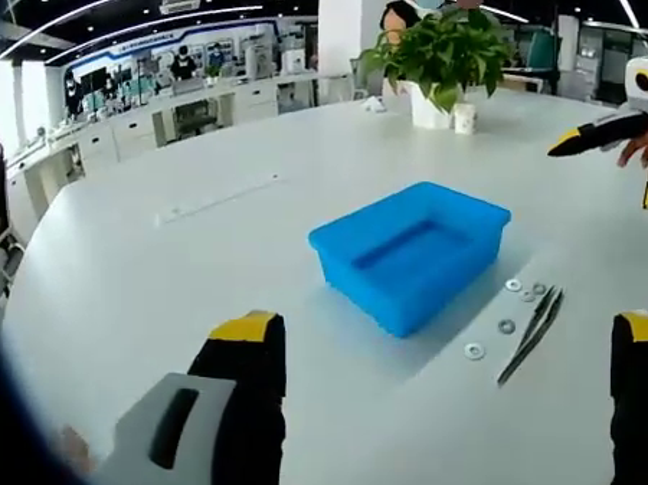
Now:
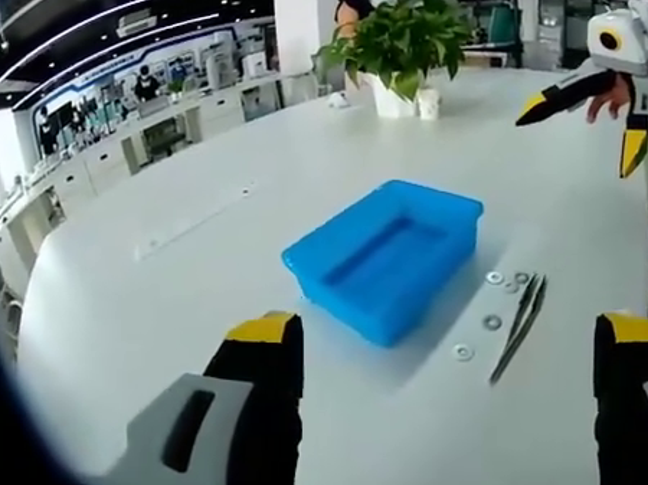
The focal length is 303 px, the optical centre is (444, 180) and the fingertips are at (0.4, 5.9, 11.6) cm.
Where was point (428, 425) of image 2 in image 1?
[433, 417]
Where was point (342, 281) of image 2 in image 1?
[365, 268]
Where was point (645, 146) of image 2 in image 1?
out of view
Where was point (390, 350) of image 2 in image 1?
[405, 341]
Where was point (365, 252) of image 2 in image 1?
[389, 246]
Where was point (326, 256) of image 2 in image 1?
[351, 243]
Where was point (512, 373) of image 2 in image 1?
[521, 376]
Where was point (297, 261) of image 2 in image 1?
[323, 243]
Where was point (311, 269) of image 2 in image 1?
[336, 253]
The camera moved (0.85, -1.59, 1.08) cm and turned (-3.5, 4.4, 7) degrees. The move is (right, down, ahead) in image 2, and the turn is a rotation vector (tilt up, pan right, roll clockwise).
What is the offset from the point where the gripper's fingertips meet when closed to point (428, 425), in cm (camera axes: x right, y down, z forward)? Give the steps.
In image 1: (433, 417)
Lens distortion: too large to triangulate
Estimated depth ≈ 15.1 cm
Right of the camera ≈ -1.1 cm
Down from the camera ≈ 16.1 cm
Offset = (right, down, depth) − fingertips = (-1.1, 16.1, 15.1) − (0.4, 5.9, 11.6) = (-1.5, 10.2, 3.5) cm
Between the fingers? no
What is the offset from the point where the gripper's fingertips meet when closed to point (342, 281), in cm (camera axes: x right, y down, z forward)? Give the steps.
In image 1: (365, 268)
Lens distortion: too large to triangulate
Estimated depth ≈ 27.0 cm
Right of the camera ≈ -9.9 cm
Down from the camera ≈ 9.7 cm
Offset = (right, down, depth) − fingertips = (-9.9, 9.7, 27.0) − (0.4, 5.9, 11.6) = (-10.3, 3.8, 15.4) cm
Between the fingers? no
